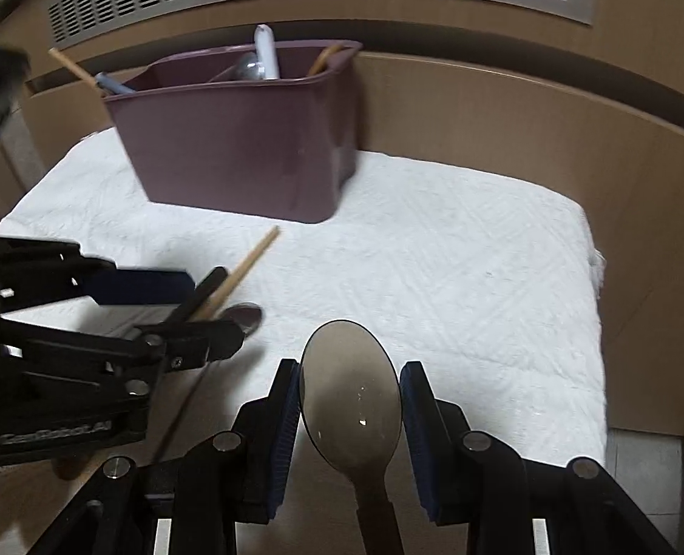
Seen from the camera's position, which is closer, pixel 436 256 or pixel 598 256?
pixel 436 256

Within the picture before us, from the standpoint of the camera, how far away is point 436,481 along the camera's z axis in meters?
0.07

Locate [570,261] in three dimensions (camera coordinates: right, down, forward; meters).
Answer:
(0.150, -0.010, 0.212)

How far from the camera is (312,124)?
197 millimetres

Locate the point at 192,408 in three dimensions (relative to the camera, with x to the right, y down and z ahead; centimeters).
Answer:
(-7.5, 6.5, 16.8)

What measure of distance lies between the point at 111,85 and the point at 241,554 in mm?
309

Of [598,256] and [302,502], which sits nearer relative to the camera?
[302,502]

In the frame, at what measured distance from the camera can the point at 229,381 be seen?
17.8 cm

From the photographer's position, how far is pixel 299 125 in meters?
0.20

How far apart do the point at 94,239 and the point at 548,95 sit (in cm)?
36.5

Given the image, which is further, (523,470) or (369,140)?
(369,140)

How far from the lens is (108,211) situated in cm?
28.4

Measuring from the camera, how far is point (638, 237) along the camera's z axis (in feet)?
0.83

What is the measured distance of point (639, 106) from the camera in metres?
0.19

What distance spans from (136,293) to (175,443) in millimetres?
75

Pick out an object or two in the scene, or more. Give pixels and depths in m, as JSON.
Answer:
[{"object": "bin", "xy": [243, 153], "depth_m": 0.221}, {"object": "large brown plastic spoon", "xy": [351, 390], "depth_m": 0.125}]

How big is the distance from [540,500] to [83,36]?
52.8 centimetres

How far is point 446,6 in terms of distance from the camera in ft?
0.64
